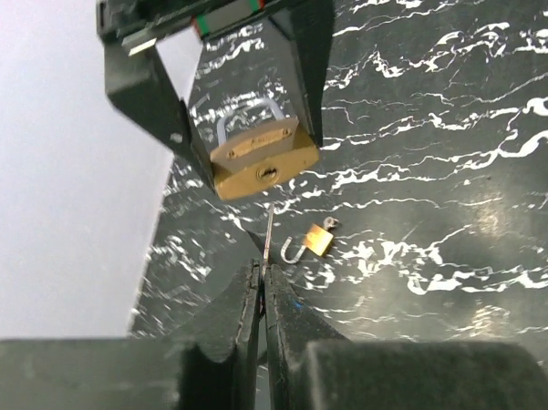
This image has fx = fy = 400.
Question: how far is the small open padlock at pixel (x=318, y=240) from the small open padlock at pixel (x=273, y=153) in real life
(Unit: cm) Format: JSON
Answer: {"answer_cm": 31.2}

